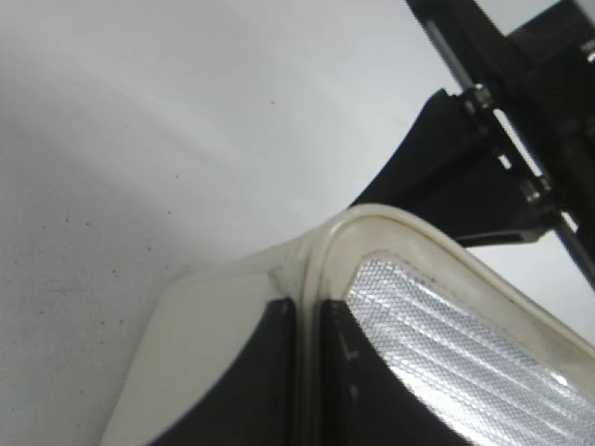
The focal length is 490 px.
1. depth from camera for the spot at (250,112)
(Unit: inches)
12 in.
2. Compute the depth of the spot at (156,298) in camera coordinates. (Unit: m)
0.25 m.
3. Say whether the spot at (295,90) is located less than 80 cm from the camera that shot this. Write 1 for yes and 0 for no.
1
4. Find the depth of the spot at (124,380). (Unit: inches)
9 in.
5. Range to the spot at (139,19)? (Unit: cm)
27 cm.
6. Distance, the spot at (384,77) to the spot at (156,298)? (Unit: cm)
22 cm.
